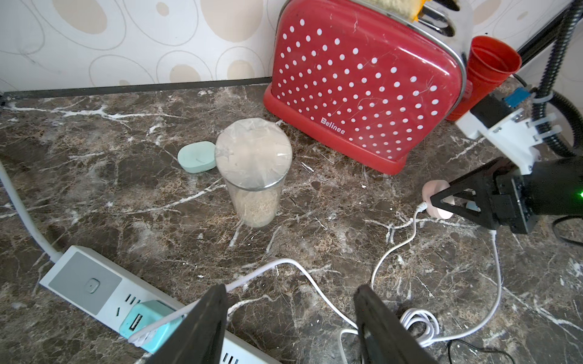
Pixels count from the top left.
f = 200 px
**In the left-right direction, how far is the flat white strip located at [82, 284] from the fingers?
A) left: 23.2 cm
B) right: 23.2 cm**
A

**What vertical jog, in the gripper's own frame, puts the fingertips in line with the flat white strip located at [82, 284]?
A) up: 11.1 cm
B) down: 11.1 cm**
B

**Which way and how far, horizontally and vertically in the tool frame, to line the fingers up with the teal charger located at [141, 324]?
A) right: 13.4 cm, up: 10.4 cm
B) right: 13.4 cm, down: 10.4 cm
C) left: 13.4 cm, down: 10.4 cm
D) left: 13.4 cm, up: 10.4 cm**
C

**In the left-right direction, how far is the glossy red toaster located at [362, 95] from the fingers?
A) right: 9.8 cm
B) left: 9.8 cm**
A

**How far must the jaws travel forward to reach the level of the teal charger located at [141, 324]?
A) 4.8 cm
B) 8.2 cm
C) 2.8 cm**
A

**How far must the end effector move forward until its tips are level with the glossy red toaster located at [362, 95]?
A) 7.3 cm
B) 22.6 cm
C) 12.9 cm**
B

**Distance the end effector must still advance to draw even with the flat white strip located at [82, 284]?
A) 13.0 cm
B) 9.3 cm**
B

